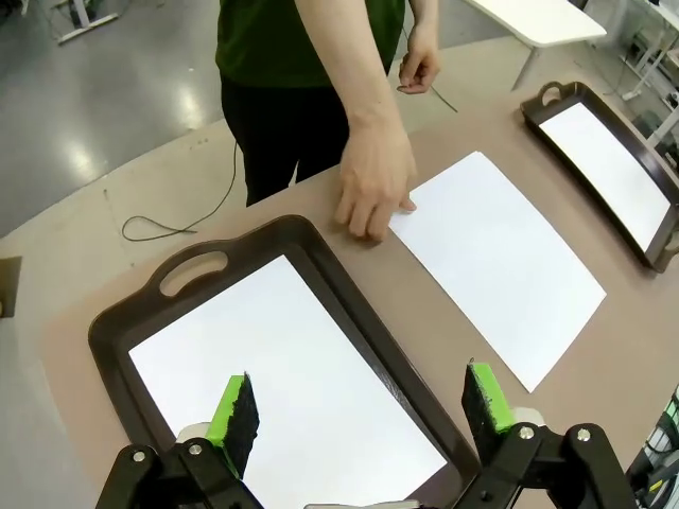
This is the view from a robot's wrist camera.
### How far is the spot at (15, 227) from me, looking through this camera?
Roughly 1.304 meters.

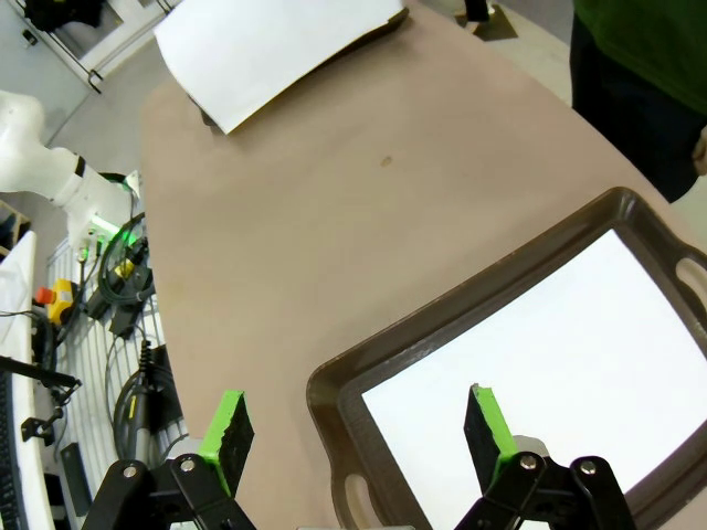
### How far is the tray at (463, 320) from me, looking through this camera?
Roughly 0.360 meters.

